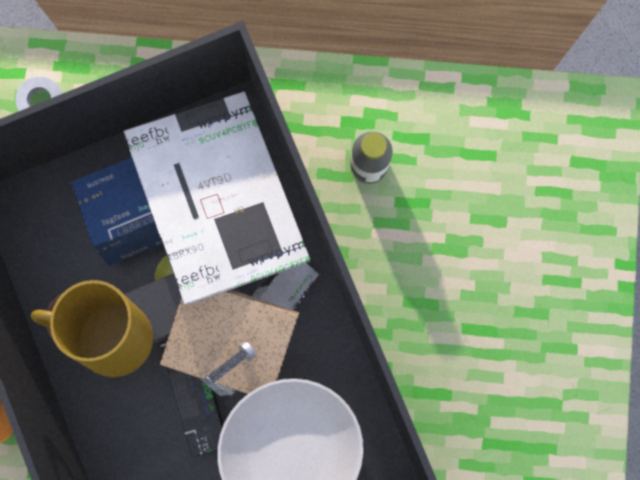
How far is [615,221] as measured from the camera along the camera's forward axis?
1.453m

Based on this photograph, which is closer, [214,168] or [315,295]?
[214,168]

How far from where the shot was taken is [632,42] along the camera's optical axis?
2252 millimetres

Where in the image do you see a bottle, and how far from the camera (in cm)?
[371, 157], 133.3 cm

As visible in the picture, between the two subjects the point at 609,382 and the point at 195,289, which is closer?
the point at 195,289

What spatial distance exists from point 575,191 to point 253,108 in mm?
433

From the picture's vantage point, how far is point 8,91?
1.473m

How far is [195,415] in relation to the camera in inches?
54.44

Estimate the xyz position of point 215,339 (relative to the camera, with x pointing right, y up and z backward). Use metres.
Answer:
(-0.120, -0.115, -1.293)

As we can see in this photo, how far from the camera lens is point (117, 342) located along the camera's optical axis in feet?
4.259

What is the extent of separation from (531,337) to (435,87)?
0.348 meters

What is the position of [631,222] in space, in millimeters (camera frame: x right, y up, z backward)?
(403, 23, -1453)

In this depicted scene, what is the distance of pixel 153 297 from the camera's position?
51.96 inches

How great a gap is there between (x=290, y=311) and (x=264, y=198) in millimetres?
135

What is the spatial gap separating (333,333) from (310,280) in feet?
0.267

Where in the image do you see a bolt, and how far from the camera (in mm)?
(232, 362), 1268 mm

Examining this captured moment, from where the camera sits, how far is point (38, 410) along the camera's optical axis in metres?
1.311

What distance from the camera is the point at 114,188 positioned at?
138.3 centimetres
